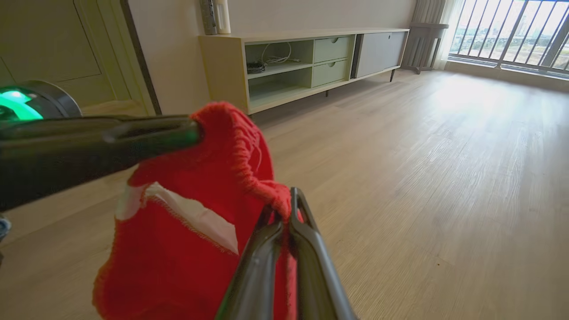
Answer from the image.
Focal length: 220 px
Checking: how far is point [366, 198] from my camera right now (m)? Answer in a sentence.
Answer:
I'd say 0.864 metres.
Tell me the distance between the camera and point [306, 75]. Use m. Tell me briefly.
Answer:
Close to 1.469 metres.
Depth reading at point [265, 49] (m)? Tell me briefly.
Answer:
About 1.374 metres.
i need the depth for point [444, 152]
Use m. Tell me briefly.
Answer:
Somewhere near 1.147 metres.
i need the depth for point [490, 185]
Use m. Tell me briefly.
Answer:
0.919 metres or so.
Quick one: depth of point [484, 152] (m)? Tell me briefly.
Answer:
Depth: 1.144 metres.
